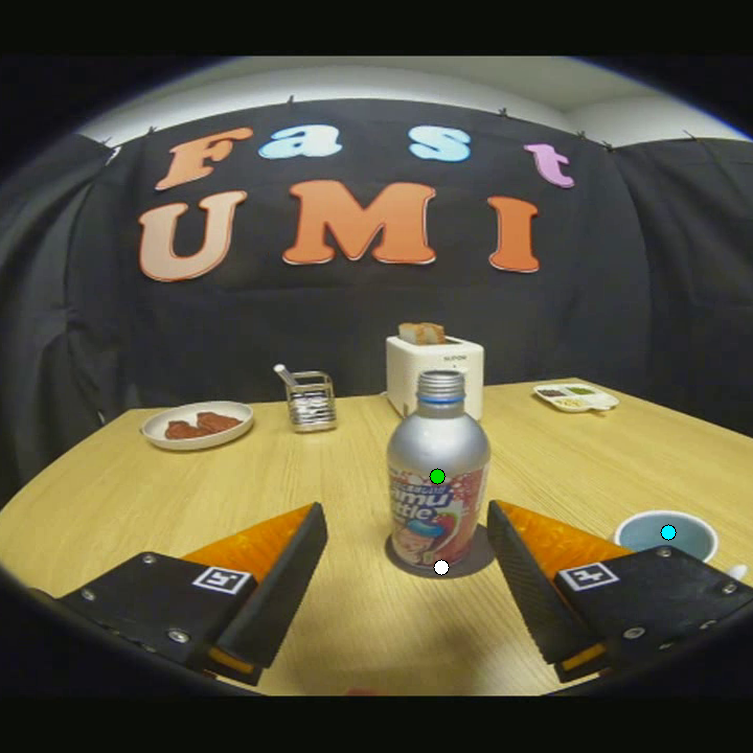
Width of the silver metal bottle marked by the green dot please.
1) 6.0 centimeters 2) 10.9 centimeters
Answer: 1
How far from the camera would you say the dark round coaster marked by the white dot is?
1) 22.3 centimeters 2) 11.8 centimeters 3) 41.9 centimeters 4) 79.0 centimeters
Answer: 1
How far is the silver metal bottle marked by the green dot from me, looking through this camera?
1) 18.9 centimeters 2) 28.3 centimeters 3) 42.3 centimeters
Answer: 1
